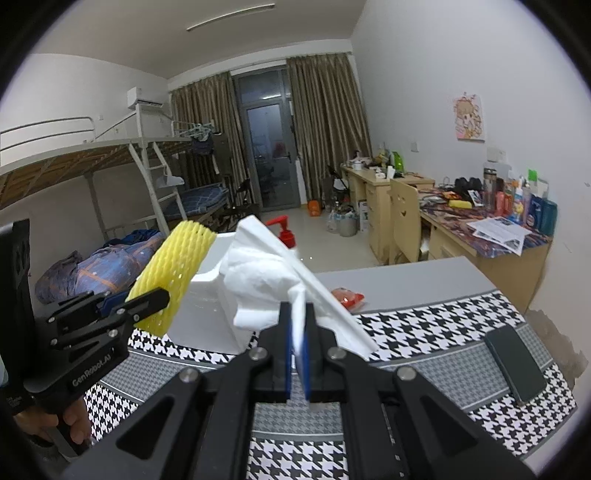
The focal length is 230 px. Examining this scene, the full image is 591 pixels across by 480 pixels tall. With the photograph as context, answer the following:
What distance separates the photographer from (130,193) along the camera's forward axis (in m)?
2.433

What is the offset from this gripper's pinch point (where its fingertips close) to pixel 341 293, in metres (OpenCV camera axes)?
(0.090, 0.049, 0.318)

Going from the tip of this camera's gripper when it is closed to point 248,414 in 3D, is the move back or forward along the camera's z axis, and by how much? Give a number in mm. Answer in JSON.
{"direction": "back", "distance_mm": 76}

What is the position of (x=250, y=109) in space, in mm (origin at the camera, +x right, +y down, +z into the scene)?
(-800, -2524, 3384)

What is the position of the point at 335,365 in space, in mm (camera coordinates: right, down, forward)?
(14, 41, 74)

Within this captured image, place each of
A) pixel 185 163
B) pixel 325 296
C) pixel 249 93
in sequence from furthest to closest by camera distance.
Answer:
pixel 185 163, pixel 249 93, pixel 325 296

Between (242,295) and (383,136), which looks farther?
(383,136)

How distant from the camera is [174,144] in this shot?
7.690 ft

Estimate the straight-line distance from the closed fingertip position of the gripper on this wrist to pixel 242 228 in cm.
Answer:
6.5

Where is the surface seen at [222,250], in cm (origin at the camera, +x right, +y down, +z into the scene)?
(-15.2, -0.2, 45.4)

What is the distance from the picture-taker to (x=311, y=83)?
297.2cm

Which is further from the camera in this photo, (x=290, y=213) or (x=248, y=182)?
(x=290, y=213)

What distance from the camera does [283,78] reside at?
3.100 m

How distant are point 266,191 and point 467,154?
3.417m

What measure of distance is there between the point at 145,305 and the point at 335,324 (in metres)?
0.139

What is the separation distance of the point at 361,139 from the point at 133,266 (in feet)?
11.809

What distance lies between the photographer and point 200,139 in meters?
2.574

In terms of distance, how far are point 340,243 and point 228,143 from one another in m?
2.593

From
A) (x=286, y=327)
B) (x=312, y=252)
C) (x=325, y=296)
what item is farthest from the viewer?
(x=312, y=252)

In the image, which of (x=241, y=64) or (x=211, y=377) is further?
(x=241, y=64)

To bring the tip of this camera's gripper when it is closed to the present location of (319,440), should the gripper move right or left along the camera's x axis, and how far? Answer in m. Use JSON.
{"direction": "right", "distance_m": 0.028}

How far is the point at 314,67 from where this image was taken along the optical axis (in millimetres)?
2840

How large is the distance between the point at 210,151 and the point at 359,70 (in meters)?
2.733

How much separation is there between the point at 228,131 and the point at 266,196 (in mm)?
1409

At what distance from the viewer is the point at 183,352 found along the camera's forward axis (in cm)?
37.1

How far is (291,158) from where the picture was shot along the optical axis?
3.730 m

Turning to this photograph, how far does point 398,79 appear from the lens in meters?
1.693
